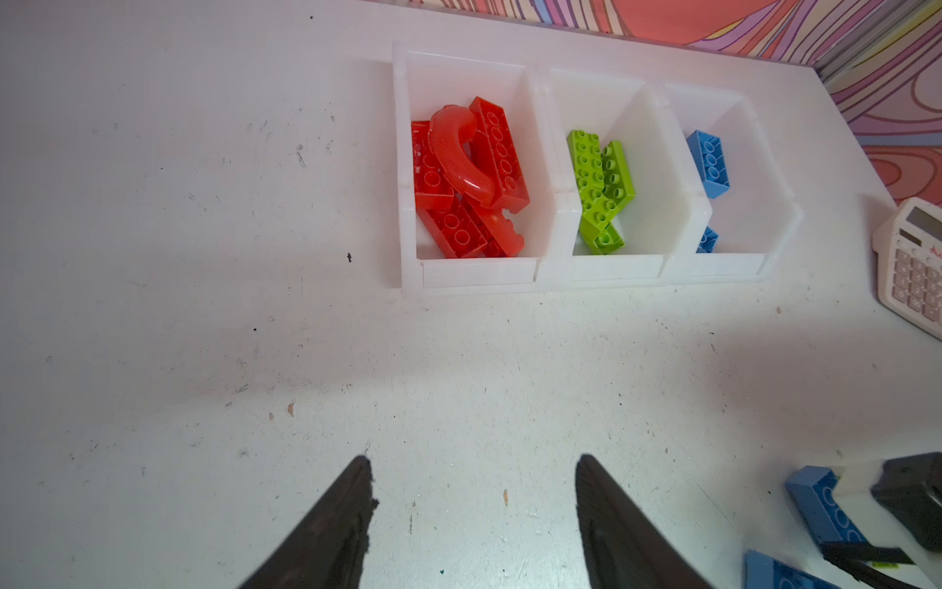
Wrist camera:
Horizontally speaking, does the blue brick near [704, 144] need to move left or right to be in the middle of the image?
left
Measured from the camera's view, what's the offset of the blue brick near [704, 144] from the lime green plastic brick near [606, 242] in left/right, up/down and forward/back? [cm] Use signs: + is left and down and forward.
(-12.1, -10.4, 3.7)
